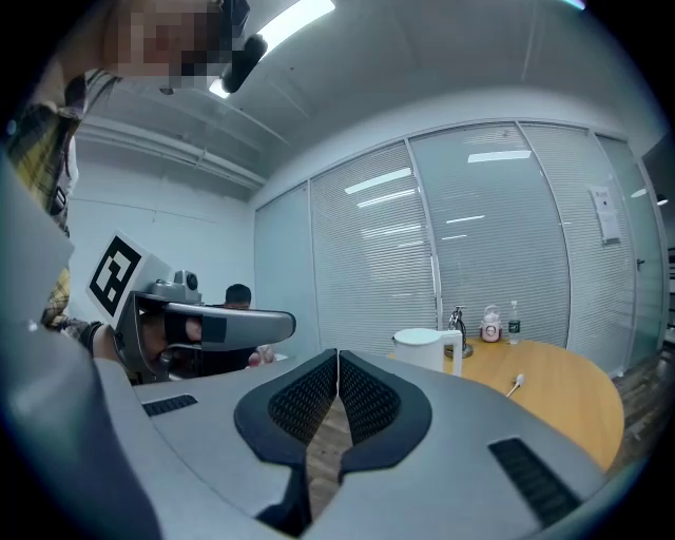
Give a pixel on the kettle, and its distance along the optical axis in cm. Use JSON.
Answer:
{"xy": [422, 349], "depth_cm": 34.8}

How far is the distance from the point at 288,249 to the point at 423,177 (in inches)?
57.34

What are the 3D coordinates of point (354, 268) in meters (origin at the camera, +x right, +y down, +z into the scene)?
(0.131, -0.010, 1.312)

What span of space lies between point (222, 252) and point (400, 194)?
2.093 m

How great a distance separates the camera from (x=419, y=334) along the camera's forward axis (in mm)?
407

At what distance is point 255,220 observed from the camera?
207.2cm

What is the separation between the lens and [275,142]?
203.5 cm

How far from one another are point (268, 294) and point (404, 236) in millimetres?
1618

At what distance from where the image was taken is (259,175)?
7.012 feet

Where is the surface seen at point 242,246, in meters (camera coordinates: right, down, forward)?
(-1.326, -0.320, 1.973)

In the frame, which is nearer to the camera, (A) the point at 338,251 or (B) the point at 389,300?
(B) the point at 389,300

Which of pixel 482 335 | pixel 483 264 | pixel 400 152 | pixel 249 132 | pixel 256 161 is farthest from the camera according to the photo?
pixel 256 161

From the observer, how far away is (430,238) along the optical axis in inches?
40.53

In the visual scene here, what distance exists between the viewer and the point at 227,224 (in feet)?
6.089

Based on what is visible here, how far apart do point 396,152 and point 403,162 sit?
0.466ft

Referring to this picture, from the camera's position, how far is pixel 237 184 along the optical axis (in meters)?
2.048

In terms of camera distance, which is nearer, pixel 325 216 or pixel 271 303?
pixel 325 216

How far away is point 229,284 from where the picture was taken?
5.768 feet
